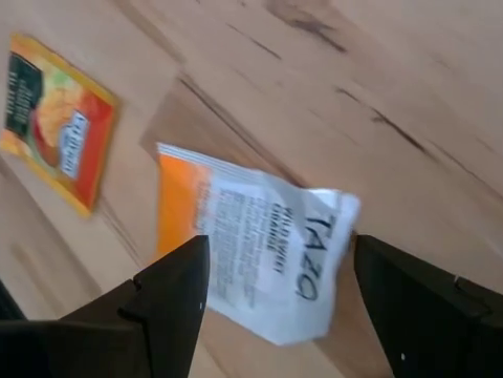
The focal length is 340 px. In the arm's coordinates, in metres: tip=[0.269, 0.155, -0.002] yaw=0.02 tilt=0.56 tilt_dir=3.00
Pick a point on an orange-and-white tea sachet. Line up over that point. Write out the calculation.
Orange-and-white tea sachet: at (261, 264)
Spot straight below the gripper: (309, 232)
Gap right in the picture: about -0.019 m
Gap up in the picture: about -0.017 m
Picture right, in the arm's axes = (cos(yaw), sin(yaw)) = (cos(0.02), sin(0.02)) = (1.000, 0.020)
Picture up, in the arm's axes = (-sin(yaw), cos(yaw)) = (-0.020, 1.000)
Move = gap right * picture right + gap up * picture up = -0.019 * (1.000, 0.020) + (-0.017) * (-0.020, 1.000) = (-0.019, -0.017) m
Goal = tip + move = (0.269, 0.155) + (-0.019, -0.017) = (0.250, 0.138) m
Distance to move = sqrt((-0.019)^2 + (-0.017)^2) = 0.025 m
Lined up to begin with (within 0.02 m)? 0.025 >= 0.02, so no
